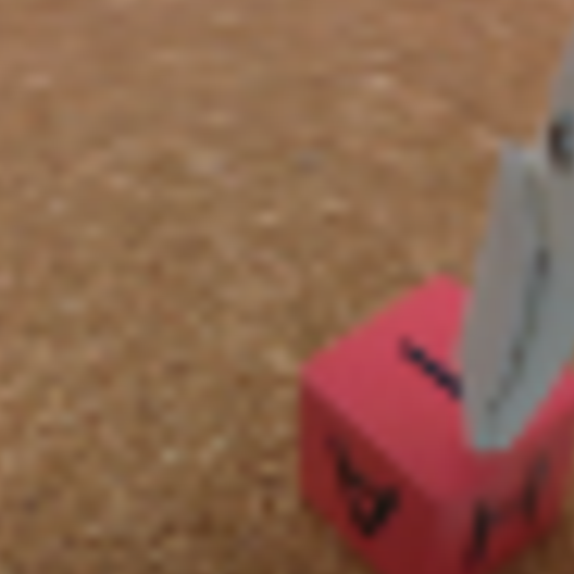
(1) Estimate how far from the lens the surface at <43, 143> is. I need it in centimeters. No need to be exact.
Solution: 31 centimeters
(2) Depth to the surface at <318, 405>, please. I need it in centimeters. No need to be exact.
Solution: 21 centimeters
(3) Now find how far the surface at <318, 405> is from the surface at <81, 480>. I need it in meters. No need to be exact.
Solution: 0.05 meters
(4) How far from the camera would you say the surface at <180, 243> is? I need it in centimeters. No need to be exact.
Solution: 28 centimeters
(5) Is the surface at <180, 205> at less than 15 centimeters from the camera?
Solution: no
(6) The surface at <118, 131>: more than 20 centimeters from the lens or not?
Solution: yes
